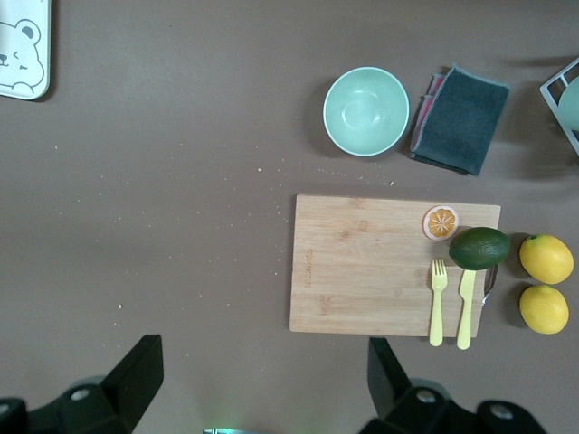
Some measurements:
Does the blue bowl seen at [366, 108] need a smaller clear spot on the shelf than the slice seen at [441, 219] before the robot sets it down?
no
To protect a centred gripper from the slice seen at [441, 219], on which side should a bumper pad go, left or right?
right
